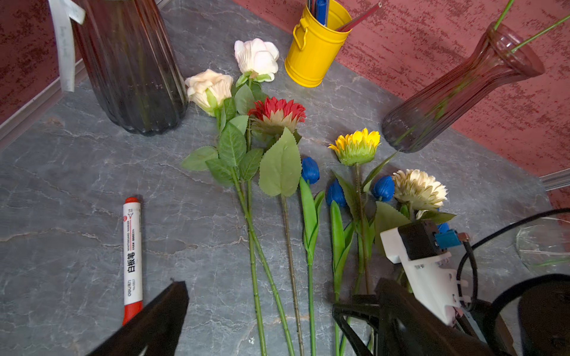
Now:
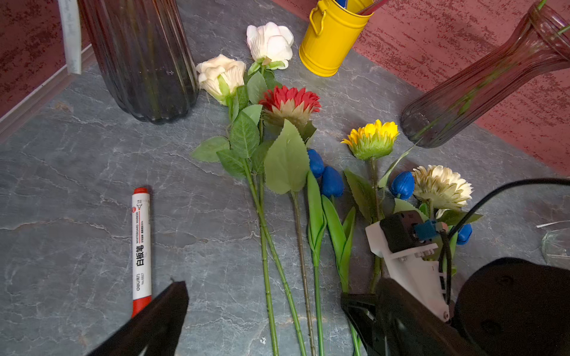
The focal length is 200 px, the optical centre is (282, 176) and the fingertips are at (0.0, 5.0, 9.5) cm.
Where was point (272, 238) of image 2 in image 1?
[260, 242]
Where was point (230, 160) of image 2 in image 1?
[219, 169]
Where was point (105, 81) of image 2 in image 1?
[97, 95]
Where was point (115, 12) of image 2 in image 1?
[107, 36]
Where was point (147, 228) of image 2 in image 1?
[138, 236]
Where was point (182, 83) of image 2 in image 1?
[171, 96]
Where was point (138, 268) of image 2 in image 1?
[130, 274]
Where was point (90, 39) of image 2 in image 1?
[83, 57]
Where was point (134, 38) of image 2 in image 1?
[124, 57]
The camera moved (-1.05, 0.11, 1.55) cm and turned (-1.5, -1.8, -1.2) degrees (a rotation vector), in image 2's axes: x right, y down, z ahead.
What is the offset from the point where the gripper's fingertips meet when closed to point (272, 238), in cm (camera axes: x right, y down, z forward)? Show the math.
Match in image 1: (260, 242)
Lens distortion: small
With the camera's turn undone = (260, 242) rotated by (1.5, 1.8, 1.2) degrees = (265, 236)
Disparity in x = 265 - 272 = -7 px, too small to triangulate
Depth ≈ 26.5 cm
Right of the camera ≈ -1.3 cm
Down from the camera ≈ 7.6 cm
From the fingertips = (right, down, depth) - fingertips = (-1.3, 7.6, 26.5) - (0.0, 5.0, 9.5) = (-1.3, 2.6, 17.0) cm
Would closing now pinch that exact spot? no
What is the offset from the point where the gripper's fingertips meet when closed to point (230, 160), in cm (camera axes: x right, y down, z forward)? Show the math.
Match in image 1: (219, 169)
Lens distortion: small
With the camera's turn undone = (219, 169) rotated by (1.5, 1.8, 1.2) degrees = (226, 163)
Disparity in x = 226 - 230 = -4 px, too small to triangulate
Depth ≈ 28.1 cm
Right of the camera = (x - centre x) · depth / focal length = (230 - 282) · 28.1 / 200 = -7.3 cm
Down from the camera = (y - centre y) · depth / focal length = (160 - 176) · 28.1 / 200 = -2.2 cm
From the fingertips = (right, down, depth) - fingertips = (-7.3, -2.2, 28.1) - (0.0, 5.0, 9.5) = (-7.3, -7.2, 18.6) cm
Would closing now pinch that exact spot? no
